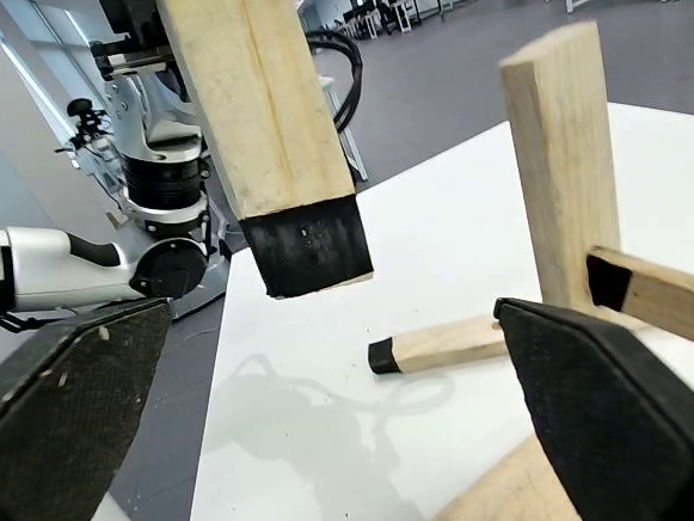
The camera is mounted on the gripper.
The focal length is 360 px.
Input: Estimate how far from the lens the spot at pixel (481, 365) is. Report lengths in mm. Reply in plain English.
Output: 315 mm or so.
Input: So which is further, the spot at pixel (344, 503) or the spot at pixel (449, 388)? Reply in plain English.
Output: The spot at pixel (449, 388) is deeper.
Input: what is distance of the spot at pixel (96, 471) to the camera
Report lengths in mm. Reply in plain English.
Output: 63 mm from the camera.
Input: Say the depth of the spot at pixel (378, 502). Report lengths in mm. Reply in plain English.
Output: It's roughly 256 mm from the lens.
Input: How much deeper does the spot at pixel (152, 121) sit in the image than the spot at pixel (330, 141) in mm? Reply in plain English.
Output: About 131 mm further away.
